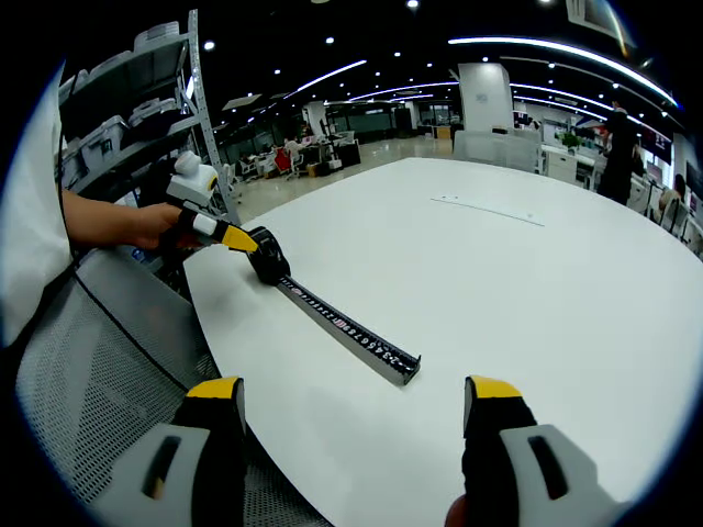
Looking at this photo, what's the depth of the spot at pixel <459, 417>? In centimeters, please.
approx. 15.6 cm

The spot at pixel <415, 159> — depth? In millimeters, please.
approx. 1072 mm

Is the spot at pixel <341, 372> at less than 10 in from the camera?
yes

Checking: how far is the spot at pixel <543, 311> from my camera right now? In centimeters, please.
approx. 21.9 cm

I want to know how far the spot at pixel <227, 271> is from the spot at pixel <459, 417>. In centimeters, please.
approx. 46.8 cm

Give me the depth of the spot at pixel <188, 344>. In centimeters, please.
approx. 25.8 cm

